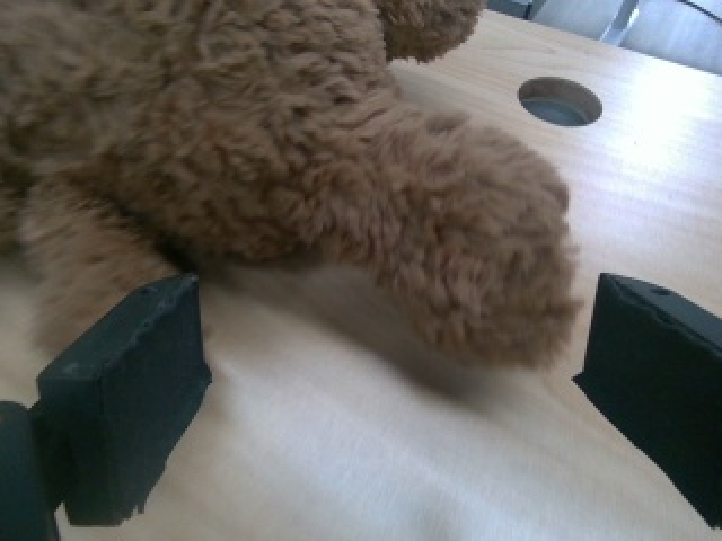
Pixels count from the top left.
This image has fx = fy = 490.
| extra camera distance the point at x=576, y=260 compared to the point at x=353, y=80 | 48 millimetres |
